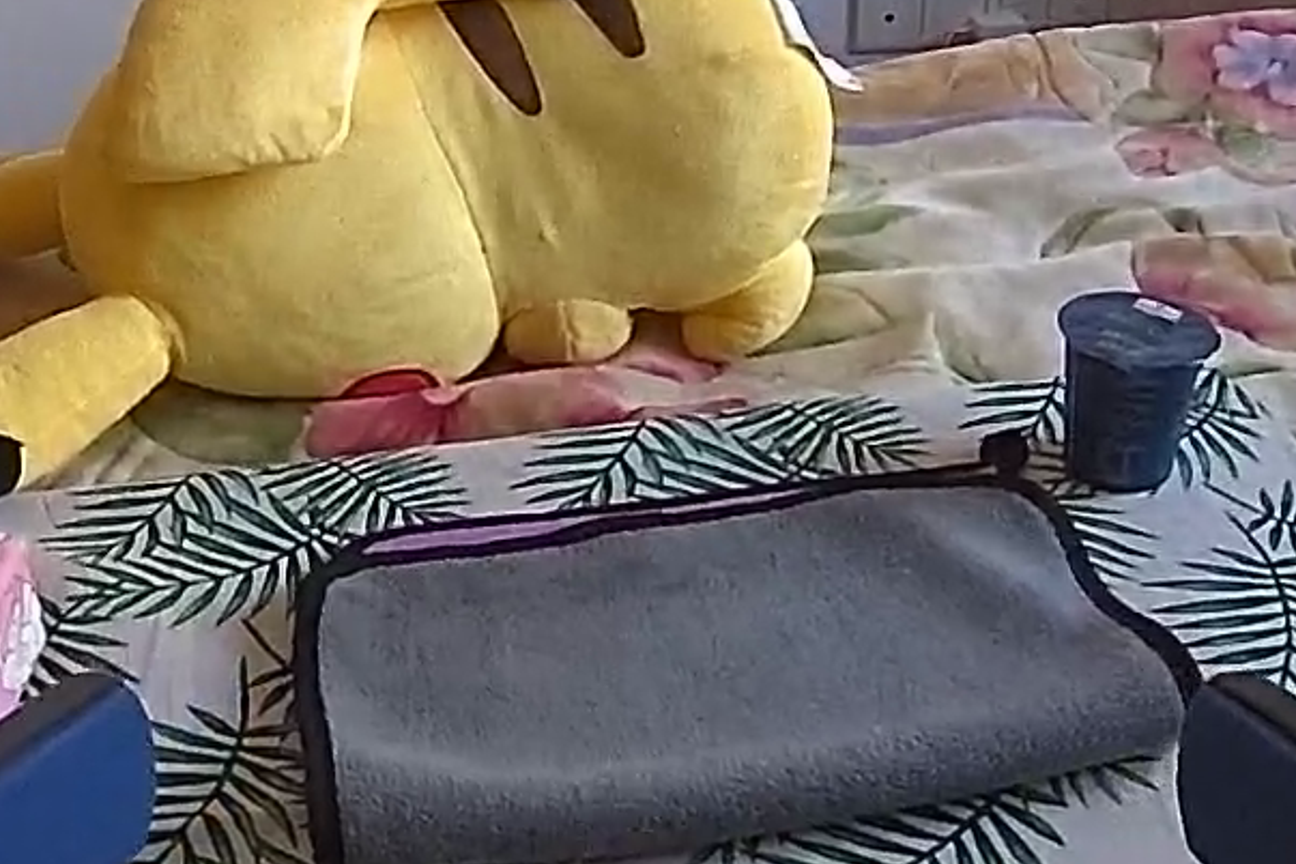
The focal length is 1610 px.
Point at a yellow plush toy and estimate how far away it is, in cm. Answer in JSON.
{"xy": [357, 142], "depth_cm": 71.3}
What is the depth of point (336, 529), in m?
0.623
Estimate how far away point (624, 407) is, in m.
0.739
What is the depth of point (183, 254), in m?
0.693
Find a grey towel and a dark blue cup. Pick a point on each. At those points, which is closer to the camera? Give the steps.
Grey towel: pixel (798, 656), depth ≈ 53.5 cm
Dark blue cup: pixel (1133, 355), depth ≈ 62.1 cm
Comparison: 53.5 < 62.1
Closer: grey towel
